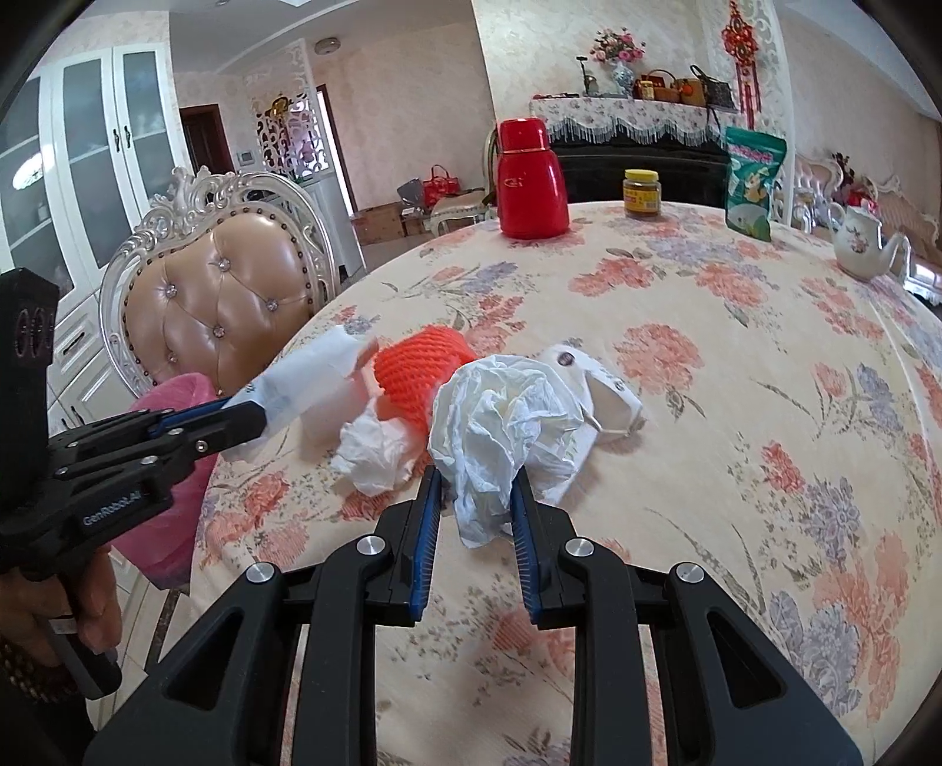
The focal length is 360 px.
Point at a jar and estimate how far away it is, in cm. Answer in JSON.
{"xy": [642, 187], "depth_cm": 63.4}
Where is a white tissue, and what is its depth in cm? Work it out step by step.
Pixel: (377, 453)
Edges: (353, 483), (401, 418)
Size in the image = √((401 − 353)² + (483 − 418)²) = 81 px
Physical size ≈ 5.8 cm
Depth = focal length × physical size / size in the image = 360 × 5.8 / 81 = 25.8 cm
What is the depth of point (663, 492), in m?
0.209
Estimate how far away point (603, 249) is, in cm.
55.5
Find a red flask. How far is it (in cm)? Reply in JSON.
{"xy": [531, 187], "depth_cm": 57.5}
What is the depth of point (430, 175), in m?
3.517
